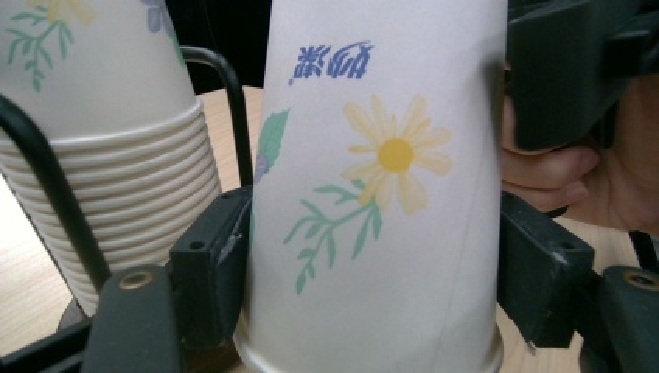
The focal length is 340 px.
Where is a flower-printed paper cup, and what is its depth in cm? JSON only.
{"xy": [372, 291], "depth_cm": 5.6}
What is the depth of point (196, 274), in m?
0.061
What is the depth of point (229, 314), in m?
0.068
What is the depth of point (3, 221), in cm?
25.7
